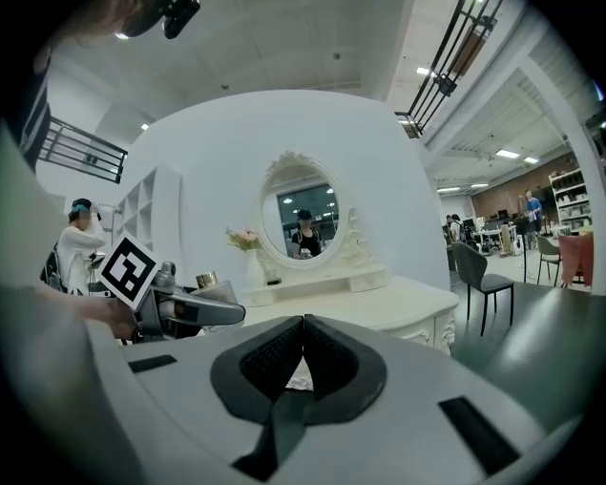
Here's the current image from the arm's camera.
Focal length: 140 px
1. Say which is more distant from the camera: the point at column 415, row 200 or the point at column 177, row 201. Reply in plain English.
Of the point at column 415, row 200 and the point at column 177, row 201, the one sitting further away is the point at column 177, row 201.
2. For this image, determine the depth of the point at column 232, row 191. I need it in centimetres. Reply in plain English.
The camera is separated from the point at column 232, row 191 by 89.3 centimeters.
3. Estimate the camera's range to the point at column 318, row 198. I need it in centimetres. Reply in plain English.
The point at column 318, row 198 has a depth from the camera of 79.5 centimeters.
